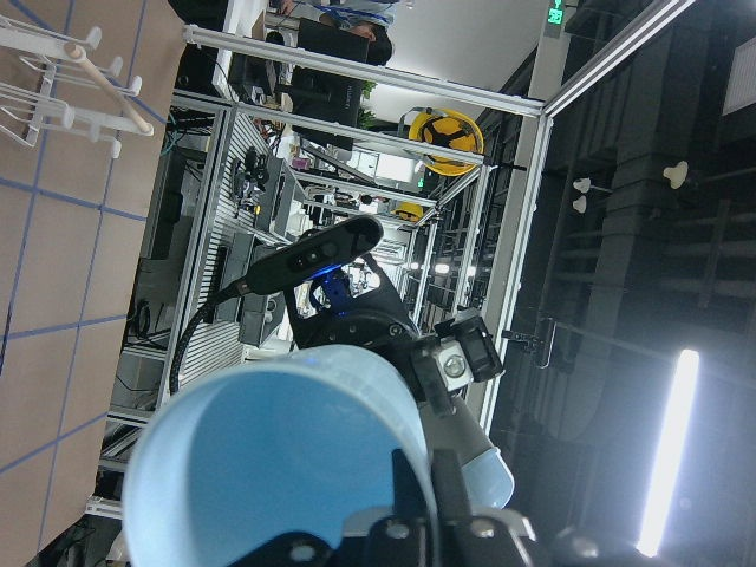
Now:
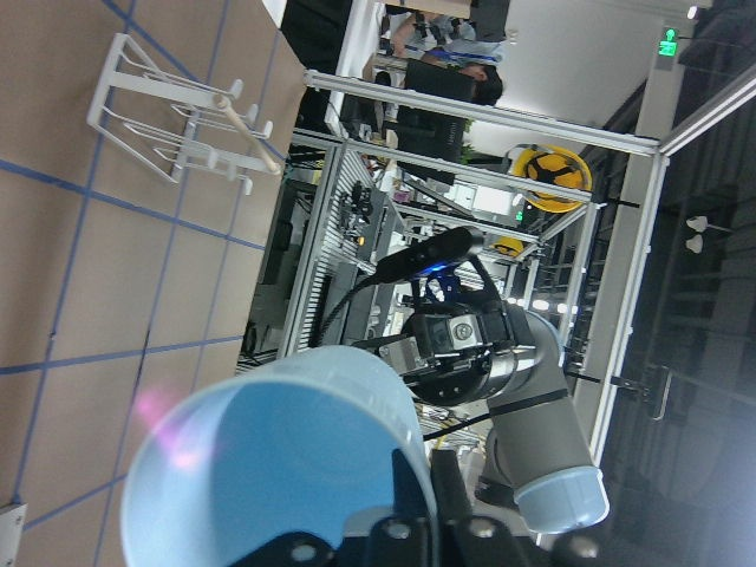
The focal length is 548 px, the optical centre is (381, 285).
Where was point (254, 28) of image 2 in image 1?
out of view
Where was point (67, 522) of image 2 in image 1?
out of view
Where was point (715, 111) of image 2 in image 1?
[592, 72]
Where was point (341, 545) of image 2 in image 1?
on the gripper
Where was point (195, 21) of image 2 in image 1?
out of view
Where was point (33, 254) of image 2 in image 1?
out of view
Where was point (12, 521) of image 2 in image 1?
out of view
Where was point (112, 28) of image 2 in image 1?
out of view
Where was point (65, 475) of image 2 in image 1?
out of view
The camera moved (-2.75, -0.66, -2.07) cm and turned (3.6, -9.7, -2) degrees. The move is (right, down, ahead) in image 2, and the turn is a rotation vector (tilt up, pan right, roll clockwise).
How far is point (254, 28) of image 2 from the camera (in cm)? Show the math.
In image 1: out of view, so can't triangulate
Depth by eye ≈ 92.1 cm
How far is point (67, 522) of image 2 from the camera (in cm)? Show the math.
In image 1: out of view, so can't triangulate
Depth by eye ≈ 78.3 cm
